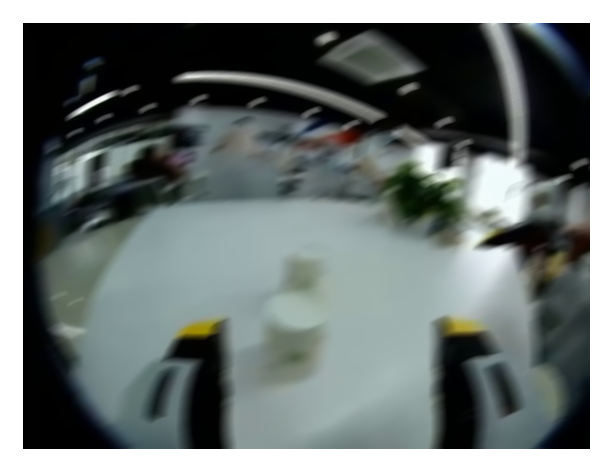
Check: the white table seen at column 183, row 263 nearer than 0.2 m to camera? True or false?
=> False.
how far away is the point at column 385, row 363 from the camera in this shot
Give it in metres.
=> 0.185
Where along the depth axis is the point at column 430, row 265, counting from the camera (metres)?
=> 0.477
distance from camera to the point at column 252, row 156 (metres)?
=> 0.903
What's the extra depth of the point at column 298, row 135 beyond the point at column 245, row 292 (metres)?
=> 4.302
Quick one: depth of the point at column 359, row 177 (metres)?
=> 1.483
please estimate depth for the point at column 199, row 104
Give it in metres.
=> 2.884
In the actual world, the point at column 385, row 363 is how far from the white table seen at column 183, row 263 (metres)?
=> 0.394
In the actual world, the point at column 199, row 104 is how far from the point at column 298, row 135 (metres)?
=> 2.910
